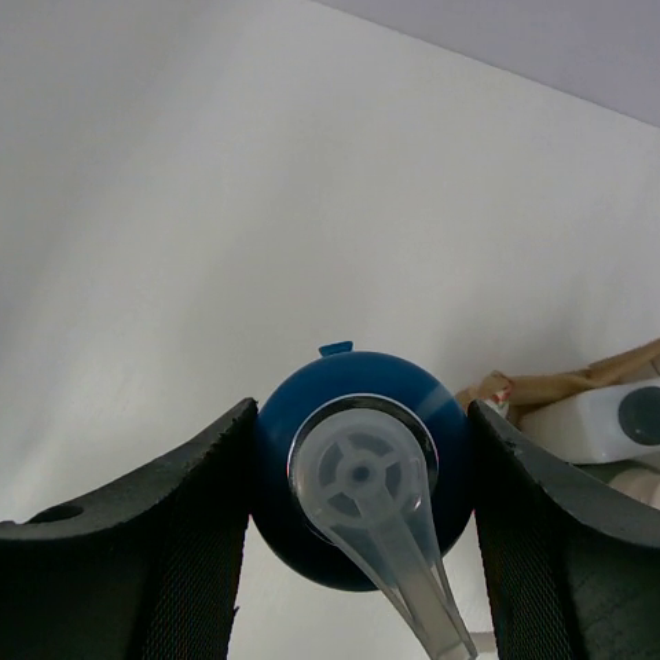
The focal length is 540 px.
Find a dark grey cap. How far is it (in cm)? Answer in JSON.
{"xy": [624, 417], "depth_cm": 32.6}
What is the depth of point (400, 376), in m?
0.132
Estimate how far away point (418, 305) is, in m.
0.523
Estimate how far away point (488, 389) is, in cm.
37.1
